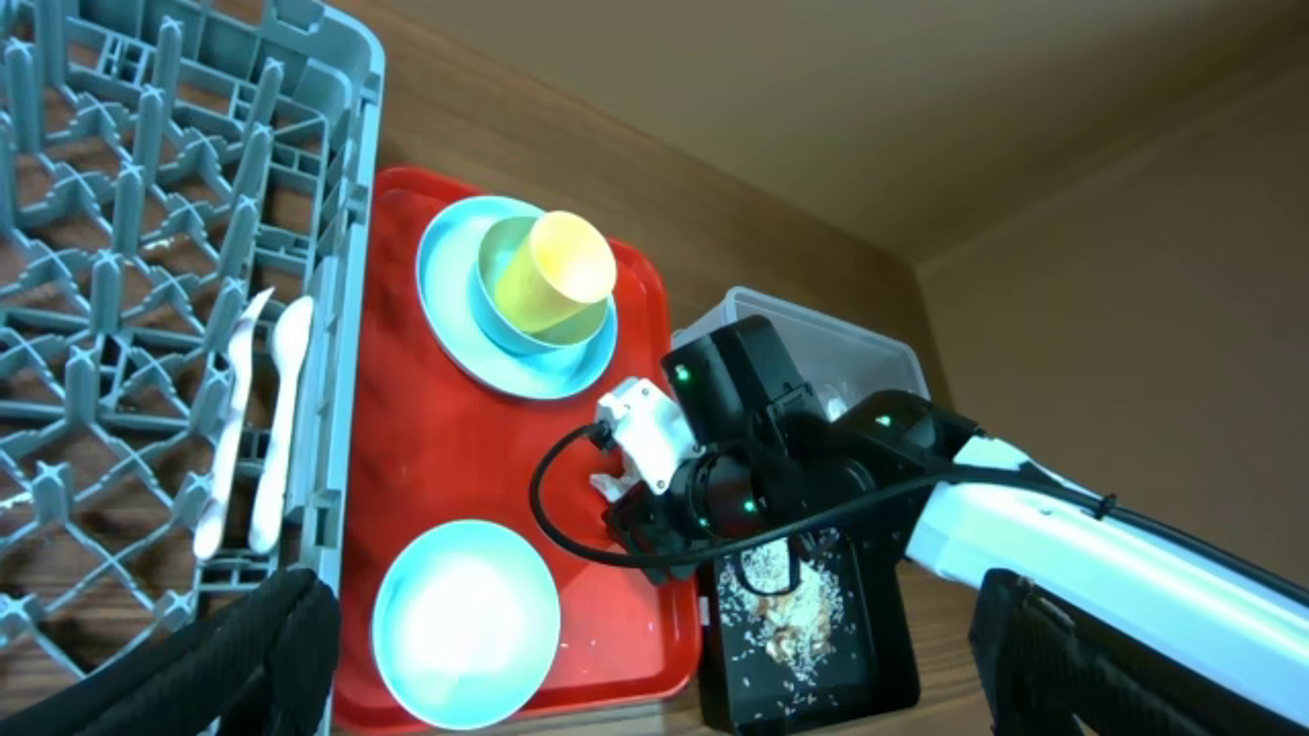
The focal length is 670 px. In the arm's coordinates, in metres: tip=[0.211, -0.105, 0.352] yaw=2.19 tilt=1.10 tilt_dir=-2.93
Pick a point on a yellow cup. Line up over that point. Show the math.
Yellow cup: at (561, 272)
Going straight down, the gripper lands at: (231, 689)
Offset right in the picture: about 0.122 m
Offset up in the picture: about 0.274 m
Picture right, in the arm's axes = (cos(yaw), sin(yaw)) = (cos(2.19), sin(2.19)) = (-0.580, 0.814)
Picture up, in the arm's axes = (-sin(yaw), cos(yaw)) = (-0.814, -0.580)
Move = offset right * picture right + offset up * picture up = 0.122 * (-0.580, 0.814) + 0.274 * (-0.814, -0.580) = (-0.294, -0.060) m
Goal = tip + move = (0.211, -0.105) + (-0.294, -0.060) = (-0.083, -0.165) m
Length of the move = sqrt((-0.294)^2 + (-0.060)^2) = 0.300 m
Lined up before the move (within 0.02 m)? 0.300 >= 0.02, so no
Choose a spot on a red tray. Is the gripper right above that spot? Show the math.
Red tray: at (453, 440)
Going straight down, the gripper lands at: (231, 689)
Offset right in the picture: about 0.097 m
Offset up in the picture: about 0.167 m
Picture right, in the arm's axes = (cos(yaw), sin(yaw)) = (cos(2.19), sin(2.19)) = (-0.580, 0.814)
Picture up, in the arm's axes = (-sin(yaw), cos(yaw)) = (-0.814, -0.580)
Move = offset right * picture right + offset up * picture up = 0.097 * (-0.580, 0.814) + 0.167 * (-0.814, -0.580) = (-0.192, -0.018) m
Goal = tip + move = (0.211, -0.105) + (-0.192, -0.018) = (0.019, -0.123) m
Length of the move = sqrt((-0.192)^2 + (-0.018)^2) = 0.193 m
Lined up (within 0.02 m)? 0.193 >= 0.02, so no
